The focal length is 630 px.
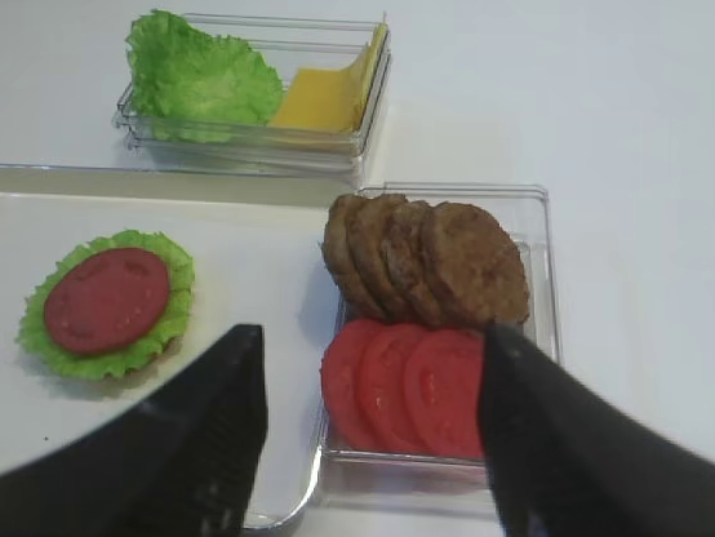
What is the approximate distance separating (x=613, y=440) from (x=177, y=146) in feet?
1.538

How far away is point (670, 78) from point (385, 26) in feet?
0.865

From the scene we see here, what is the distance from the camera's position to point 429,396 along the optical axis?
0.363 meters

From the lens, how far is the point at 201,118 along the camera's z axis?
1.704 feet

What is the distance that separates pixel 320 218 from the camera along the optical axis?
19.48 inches

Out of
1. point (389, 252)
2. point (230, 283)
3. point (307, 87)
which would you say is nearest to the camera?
point (389, 252)

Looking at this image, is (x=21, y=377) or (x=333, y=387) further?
(x=21, y=377)

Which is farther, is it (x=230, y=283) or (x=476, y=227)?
(x=230, y=283)

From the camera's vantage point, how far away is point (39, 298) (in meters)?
0.452

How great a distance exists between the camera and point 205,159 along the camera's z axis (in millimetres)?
503

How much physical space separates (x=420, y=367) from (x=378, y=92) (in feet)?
0.775

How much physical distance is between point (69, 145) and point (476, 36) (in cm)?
39.6

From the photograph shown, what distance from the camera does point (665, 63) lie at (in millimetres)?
562

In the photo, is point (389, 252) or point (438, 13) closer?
point (389, 252)

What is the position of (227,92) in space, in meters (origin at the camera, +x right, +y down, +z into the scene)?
(-0.111, -0.151, 0.539)

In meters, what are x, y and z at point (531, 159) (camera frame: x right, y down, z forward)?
(0.143, -0.090, 0.512)

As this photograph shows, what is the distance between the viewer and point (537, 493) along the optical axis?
86 mm

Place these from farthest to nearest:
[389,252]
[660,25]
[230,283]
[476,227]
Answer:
[660,25]
[230,283]
[476,227]
[389,252]

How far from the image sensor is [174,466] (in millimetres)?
73

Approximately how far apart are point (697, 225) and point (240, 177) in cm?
34.7

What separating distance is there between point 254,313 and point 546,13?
0.424 meters

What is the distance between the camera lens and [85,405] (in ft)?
1.392

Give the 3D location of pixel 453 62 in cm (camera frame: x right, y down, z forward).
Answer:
(9.2, -19.6, 59.1)
